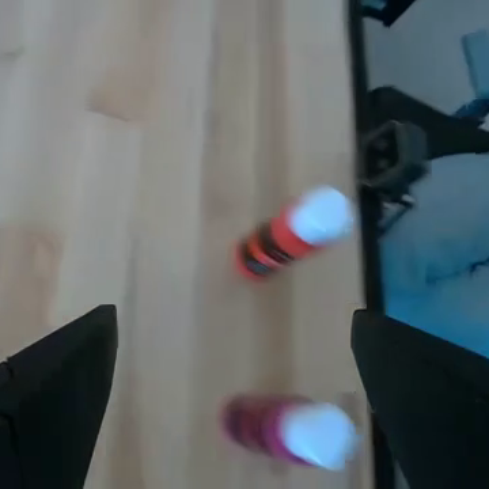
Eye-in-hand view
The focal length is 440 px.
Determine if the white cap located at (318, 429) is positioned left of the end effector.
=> no
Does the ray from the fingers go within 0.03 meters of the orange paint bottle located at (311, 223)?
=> no
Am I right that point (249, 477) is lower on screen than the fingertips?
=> Yes.
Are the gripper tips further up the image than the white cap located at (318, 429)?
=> Yes.
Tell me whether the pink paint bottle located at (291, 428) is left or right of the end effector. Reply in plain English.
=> The pink paint bottle located at (291, 428) lies to the gripper's right.
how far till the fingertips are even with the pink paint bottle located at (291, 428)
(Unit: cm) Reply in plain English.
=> The approach depth from the fingertips to the pink paint bottle located at (291, 428) is about 7.0 centimeters.
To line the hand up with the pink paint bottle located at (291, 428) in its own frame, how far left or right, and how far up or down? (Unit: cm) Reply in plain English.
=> In the gripper's frame, pointing the fingers straight at the pink paint bottle located at (291, 428) calls for a shift of 3.4 centimeters to the right and 9.6 centimeters down.
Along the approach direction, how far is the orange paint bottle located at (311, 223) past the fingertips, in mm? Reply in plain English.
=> The remaining forward travel before the fingers are even with the orange paint bottle located at (311, 223) is 132 millimeters.
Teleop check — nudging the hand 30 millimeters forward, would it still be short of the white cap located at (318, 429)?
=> yes
